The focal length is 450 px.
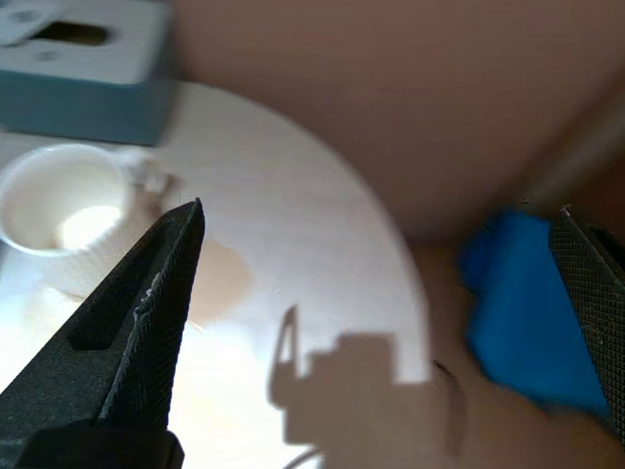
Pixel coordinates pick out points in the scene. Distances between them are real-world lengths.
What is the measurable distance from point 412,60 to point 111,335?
1.528 ft

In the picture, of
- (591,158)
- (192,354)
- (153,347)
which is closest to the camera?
(153,347)

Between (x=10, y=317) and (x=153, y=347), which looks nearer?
(x=153, y=347)

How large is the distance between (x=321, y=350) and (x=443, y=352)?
0.35 m

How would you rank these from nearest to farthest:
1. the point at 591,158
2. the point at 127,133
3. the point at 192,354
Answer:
the point at 192,354 < the point at 127,133 < the point at 591,158

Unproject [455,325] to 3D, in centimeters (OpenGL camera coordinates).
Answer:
(22.7, -14.5, -69.6)

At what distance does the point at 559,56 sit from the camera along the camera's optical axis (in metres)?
0.45

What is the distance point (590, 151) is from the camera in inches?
21.14

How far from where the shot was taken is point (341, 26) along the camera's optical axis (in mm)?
445

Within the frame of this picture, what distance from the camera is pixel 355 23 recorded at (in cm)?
44.1

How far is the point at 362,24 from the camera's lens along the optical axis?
0.44 m

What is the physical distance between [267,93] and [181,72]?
9.8 cm

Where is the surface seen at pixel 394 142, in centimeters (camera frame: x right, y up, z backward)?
(11.3, 12.5, -60.6)

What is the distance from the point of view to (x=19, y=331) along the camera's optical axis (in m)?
0.37

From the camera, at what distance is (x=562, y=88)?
0.49 meters

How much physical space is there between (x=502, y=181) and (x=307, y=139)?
345mm

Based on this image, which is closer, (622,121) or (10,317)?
(10,317)

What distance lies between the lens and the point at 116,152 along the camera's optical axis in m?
0.46

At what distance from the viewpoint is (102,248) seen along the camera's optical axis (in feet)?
1.11

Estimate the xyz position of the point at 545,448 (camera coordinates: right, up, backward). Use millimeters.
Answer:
(329, -303, -605)

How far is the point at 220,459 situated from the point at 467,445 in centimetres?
40.5

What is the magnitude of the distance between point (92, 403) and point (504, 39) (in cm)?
49.0

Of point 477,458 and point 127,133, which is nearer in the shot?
point 127,133
